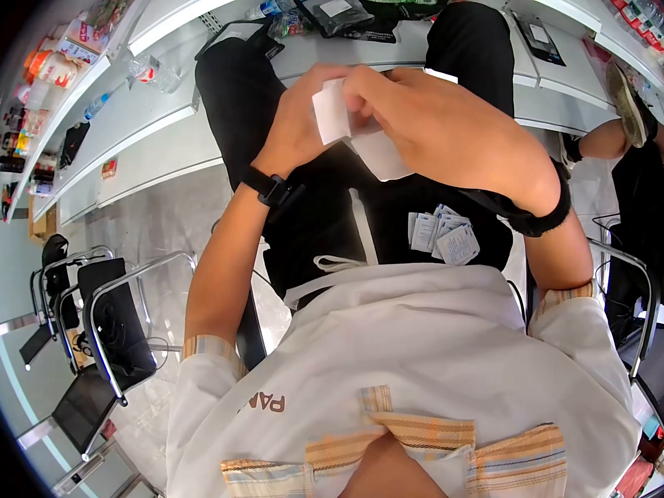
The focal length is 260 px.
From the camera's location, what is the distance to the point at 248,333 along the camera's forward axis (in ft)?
1.18

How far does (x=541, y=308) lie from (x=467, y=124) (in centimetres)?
25.1

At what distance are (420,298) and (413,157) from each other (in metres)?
0.19

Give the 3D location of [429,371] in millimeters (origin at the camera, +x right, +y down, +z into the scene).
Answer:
(86, 111, 200)

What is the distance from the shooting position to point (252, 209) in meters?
0.28

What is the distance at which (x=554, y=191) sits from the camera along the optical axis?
0.12m

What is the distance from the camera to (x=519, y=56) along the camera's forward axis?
0.42m

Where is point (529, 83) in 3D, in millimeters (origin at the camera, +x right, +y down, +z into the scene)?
(528, -463, 429)

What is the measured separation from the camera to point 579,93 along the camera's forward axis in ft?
1.26

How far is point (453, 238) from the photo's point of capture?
0.30m

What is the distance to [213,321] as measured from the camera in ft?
0.97

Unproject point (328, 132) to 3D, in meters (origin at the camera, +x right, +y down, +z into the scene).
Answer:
(-0.004, -0.089, 0.181)

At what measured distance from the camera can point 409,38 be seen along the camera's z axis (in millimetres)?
467

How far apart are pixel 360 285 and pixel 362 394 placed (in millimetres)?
132

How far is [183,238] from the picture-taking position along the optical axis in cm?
109.6

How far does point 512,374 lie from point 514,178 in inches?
6.62
